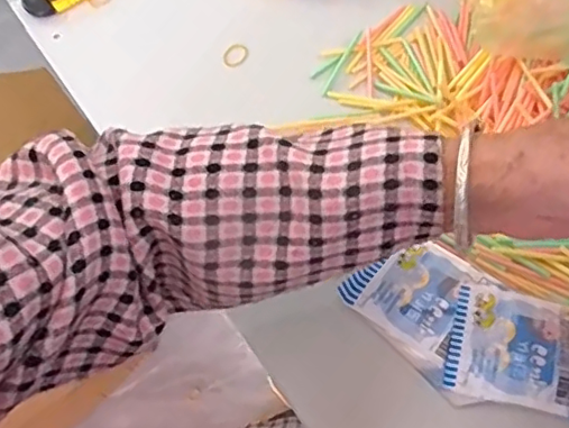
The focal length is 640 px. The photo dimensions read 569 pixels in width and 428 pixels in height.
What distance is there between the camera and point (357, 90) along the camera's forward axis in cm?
48.8

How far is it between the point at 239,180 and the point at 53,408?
24.41 inches

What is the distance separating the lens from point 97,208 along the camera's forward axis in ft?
0.987

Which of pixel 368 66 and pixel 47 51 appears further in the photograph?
pixel 47 51

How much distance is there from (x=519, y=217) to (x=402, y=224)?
0.053 m

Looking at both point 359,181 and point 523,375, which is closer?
point 359,181

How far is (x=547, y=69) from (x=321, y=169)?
0.225m

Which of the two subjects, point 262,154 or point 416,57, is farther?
point 416,57

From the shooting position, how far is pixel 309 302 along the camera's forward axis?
0.415 metres

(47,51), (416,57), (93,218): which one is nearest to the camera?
(93,218)

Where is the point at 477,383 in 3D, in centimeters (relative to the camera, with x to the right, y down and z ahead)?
(11.2, 9.8, 35.7)

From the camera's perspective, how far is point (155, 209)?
0.987ft

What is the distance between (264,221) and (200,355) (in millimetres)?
810

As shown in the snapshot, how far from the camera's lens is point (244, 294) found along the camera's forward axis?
331 mm

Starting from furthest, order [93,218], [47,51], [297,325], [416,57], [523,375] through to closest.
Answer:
[47,51] > [416,57] > [297,325] > [523,375] > [93,218]

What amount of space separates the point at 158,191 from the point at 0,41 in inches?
56.12

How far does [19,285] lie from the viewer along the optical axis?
0.261 meters

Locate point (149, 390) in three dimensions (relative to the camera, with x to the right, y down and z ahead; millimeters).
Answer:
(-218, 289, 1059)

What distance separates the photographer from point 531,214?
0.884 ft

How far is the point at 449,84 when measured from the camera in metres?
0.461

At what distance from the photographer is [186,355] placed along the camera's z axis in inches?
42.33

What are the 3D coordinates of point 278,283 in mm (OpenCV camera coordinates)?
(-2, 35, 319)

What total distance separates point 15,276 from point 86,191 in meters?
0.055
